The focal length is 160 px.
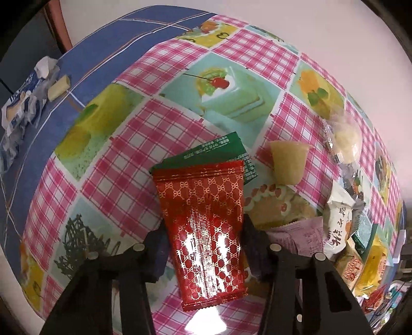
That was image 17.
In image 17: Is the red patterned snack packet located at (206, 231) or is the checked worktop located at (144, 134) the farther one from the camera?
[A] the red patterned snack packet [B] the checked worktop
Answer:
B
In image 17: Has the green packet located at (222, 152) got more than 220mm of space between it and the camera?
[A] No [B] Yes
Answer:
A
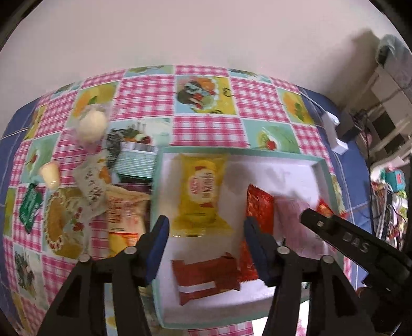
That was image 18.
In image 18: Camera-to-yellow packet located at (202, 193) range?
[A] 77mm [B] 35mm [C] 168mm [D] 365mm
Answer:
C
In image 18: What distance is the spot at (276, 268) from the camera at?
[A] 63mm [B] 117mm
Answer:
A
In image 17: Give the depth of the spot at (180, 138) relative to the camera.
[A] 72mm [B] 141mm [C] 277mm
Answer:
B
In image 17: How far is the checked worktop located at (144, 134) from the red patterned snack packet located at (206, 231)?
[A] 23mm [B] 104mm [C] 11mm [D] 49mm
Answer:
B
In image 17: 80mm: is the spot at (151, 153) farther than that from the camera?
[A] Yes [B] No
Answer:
A
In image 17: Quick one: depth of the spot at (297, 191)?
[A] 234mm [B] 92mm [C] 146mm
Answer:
C
